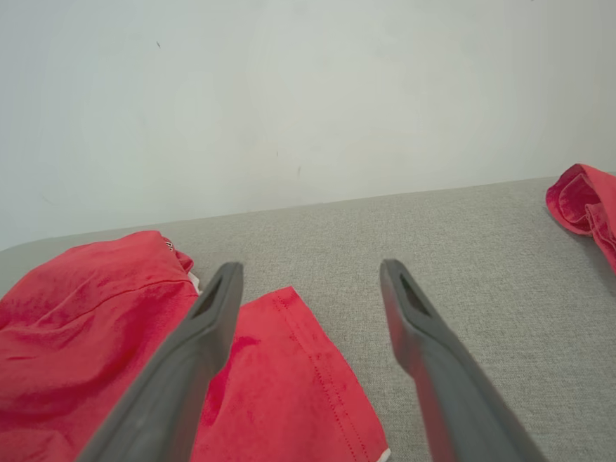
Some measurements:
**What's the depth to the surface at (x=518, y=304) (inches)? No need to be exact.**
9

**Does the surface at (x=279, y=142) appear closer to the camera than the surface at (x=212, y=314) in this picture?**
Nope.

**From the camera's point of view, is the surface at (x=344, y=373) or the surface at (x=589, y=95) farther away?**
surface at (x=589, y=95)

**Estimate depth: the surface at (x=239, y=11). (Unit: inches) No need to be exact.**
21

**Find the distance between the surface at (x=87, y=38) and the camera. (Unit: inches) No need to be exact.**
23

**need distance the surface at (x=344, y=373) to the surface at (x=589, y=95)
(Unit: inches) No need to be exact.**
23

